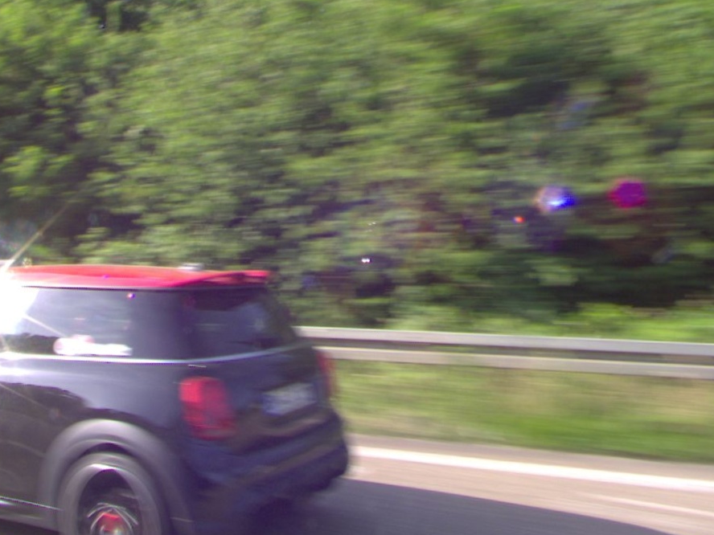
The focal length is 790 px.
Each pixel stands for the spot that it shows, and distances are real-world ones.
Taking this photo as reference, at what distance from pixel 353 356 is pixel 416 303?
8799 mm

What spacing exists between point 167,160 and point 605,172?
8164 millimetres

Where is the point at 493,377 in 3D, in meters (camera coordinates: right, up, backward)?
(1.19, -0.95, -7.40)

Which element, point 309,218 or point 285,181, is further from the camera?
point 285,181

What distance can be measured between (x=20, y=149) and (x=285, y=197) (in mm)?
6497

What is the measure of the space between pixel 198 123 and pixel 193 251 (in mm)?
2057

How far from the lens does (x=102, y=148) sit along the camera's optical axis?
604 inches

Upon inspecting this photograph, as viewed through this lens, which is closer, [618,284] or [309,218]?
[618,284]

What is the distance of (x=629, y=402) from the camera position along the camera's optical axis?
716 centimetres

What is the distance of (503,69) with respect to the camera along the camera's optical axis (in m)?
13.1

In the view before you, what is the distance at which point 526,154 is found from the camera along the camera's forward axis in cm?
1306

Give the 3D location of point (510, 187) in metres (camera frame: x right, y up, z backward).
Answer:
(2.07, 1.06, -11.32)

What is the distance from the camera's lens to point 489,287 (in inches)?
468

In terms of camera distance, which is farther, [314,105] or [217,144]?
[314,105]

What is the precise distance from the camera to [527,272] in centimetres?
1182

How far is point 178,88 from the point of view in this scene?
13.2 metres

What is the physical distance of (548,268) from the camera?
11299mm

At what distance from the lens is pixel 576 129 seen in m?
12.2

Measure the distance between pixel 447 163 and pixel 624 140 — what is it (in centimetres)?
295

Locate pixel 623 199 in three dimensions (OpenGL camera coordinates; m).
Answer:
(4.12, 1.04, -13.26)

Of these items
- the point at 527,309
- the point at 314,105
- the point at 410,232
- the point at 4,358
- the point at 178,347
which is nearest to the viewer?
the point at 178,347

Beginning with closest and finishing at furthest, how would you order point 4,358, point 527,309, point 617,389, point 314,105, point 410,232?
point 4,358
point 617,389
point 527,309
point 410,232
point 314,105

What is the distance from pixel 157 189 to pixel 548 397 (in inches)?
351
